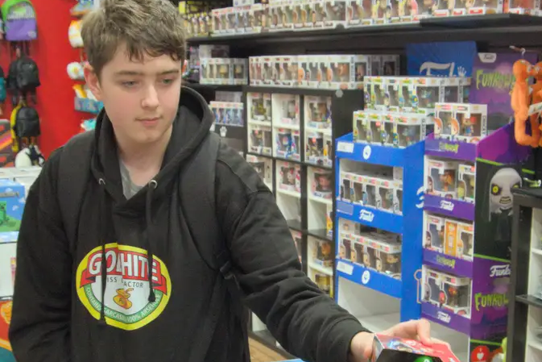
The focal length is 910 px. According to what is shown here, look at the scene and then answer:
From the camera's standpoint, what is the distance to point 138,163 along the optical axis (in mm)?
2125

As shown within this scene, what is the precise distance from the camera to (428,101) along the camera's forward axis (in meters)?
4.72

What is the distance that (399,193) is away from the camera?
4.77 meters

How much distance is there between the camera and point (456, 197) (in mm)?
4321

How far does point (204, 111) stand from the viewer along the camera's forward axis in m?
2.21

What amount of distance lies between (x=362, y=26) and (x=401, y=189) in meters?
0.98

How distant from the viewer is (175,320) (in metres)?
2.06

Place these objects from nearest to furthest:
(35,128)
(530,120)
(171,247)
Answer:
(171,247)
(530,120)
(35,128)

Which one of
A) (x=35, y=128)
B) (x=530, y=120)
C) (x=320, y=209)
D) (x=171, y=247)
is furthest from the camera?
(x=35, y=128)

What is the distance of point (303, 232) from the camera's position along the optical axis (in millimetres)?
5792

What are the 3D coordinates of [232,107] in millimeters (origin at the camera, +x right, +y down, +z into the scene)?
(-280, -524, 6638)

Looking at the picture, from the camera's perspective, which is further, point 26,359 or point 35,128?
point 35,128

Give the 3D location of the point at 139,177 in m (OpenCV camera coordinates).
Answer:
(-0.31, -0.01, 2.12)

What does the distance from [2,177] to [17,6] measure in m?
6.05

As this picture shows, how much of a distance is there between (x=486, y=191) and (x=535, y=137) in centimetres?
32

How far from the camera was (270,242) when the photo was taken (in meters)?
2.03

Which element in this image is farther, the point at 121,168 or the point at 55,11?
the point at 55,11

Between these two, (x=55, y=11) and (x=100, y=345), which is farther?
(x=55, y=11)

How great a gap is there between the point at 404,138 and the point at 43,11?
261 inches

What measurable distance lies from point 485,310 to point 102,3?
281 cm

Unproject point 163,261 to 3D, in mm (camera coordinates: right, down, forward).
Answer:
(-243, 183, 2057)

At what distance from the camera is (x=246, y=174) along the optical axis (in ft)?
6.93

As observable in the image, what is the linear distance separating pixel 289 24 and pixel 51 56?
17.0 feet
